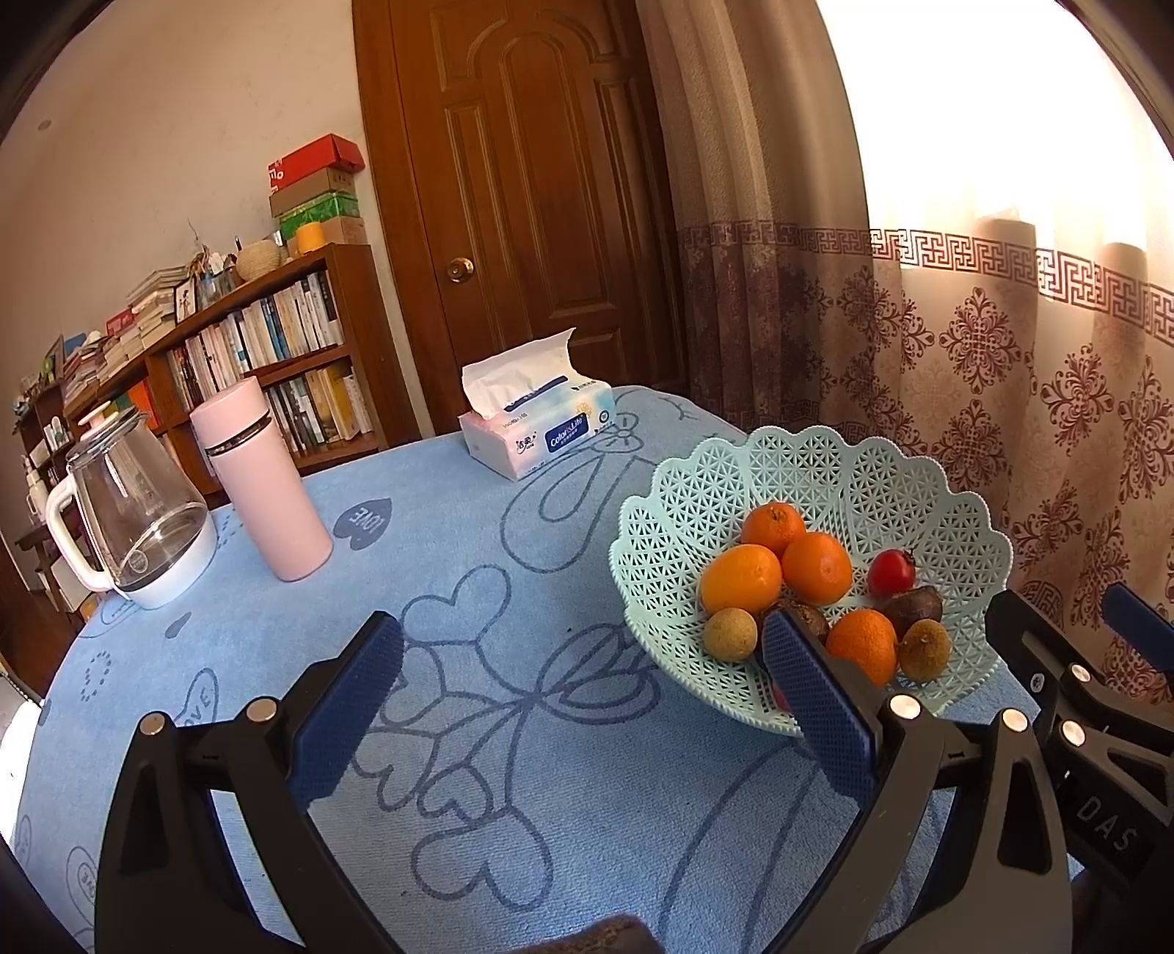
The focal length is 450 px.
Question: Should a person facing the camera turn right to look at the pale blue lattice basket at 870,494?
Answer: no

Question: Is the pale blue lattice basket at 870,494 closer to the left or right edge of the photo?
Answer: right

